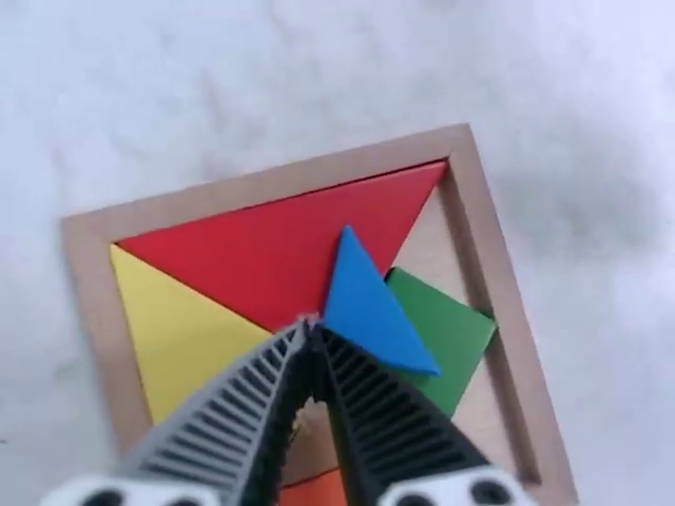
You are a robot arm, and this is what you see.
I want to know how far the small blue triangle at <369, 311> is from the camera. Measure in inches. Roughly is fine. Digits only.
5
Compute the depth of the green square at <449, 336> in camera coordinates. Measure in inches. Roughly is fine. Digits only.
5
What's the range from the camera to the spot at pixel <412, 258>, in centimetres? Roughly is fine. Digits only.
14
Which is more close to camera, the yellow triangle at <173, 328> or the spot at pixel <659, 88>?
yellow triangle at <173, 328>
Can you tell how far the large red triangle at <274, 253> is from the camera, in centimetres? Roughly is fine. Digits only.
13
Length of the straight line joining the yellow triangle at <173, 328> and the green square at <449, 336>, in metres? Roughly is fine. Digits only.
0.07
